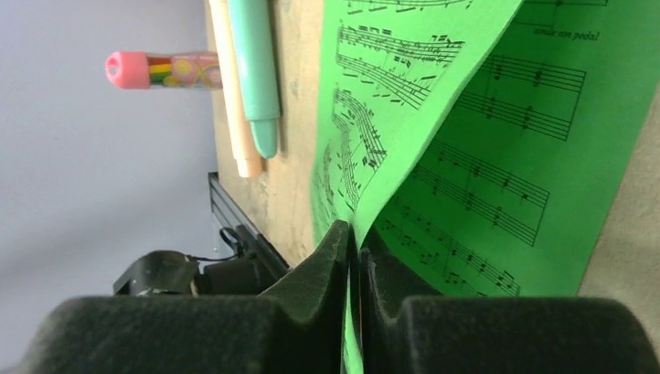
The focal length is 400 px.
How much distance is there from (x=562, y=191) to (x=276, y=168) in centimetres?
30.5

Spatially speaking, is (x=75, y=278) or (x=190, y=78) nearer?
(x=190, y=78)

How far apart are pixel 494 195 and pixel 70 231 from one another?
673 millimetres

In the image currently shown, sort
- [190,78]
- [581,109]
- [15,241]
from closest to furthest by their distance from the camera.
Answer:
1. [581,109]
2. [190,78]
3. [15,241]

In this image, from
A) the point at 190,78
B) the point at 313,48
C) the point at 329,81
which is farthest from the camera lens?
the point at 190,78

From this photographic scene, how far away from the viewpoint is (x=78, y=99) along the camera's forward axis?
1.935ft

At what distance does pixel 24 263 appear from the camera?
62.3 centimetres

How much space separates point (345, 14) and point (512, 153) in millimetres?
143

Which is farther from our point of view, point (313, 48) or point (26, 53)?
point (26, 53)

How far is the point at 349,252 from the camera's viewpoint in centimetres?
11.6

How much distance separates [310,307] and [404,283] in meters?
0.024

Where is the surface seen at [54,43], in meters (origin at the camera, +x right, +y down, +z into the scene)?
(-0.372, -0.194, 0.559)

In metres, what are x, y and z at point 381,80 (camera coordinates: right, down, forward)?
(0.027, -0.055, 0.204)

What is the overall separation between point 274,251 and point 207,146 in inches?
12.53

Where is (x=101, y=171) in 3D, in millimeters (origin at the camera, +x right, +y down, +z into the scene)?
(-351, -24, 631)

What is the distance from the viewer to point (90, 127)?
0.607 metres

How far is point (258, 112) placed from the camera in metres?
0.354

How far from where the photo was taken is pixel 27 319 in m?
0.650

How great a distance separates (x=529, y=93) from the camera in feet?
0.462

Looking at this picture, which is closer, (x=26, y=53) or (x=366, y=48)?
(x=366, y=48)

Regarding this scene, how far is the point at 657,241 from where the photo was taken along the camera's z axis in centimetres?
10.9

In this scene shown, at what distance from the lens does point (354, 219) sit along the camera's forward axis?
0.139m

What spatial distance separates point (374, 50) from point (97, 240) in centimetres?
61.9
